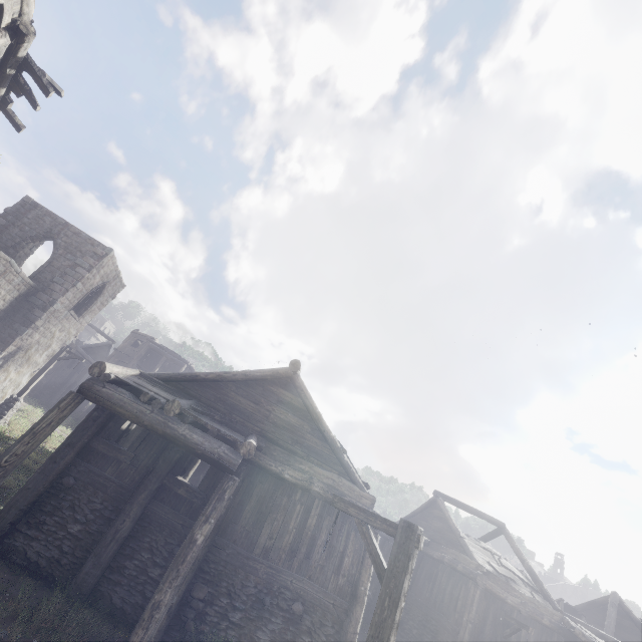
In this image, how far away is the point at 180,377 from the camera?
1091 centimetres

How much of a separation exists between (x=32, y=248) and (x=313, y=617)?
1118 inches

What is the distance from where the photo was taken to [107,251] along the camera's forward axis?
70.5ft

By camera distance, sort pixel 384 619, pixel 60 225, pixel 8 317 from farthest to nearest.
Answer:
pixel 60 225
pixel 8 317
pixel 384 619

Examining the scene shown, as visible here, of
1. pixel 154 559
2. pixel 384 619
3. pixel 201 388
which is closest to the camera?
pixel 384 619

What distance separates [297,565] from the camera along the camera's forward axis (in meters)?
9.39

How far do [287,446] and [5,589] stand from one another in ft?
23.1

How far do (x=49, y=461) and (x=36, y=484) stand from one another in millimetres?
559

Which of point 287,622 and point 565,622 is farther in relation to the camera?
point 565,622

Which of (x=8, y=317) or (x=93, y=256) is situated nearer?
(x=8, y=317)

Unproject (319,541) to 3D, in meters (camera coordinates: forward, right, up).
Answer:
(9.74, -0.05, -6.68)

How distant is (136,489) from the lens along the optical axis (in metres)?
9.12

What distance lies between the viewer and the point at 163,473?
938 cm

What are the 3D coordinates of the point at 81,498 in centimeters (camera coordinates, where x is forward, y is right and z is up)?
(895, -667, -493)

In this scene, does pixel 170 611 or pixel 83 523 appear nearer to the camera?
pixel 170 611

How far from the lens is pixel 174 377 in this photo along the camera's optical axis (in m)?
10.9

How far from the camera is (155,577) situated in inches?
336

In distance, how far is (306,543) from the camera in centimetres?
959

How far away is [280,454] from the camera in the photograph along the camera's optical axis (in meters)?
10.6

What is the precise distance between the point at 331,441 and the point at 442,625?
41.3 ft

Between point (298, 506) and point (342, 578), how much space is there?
233cm

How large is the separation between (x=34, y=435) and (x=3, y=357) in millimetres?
15417

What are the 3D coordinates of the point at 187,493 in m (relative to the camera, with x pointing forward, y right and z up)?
(9.45, -3.94, -5.07)
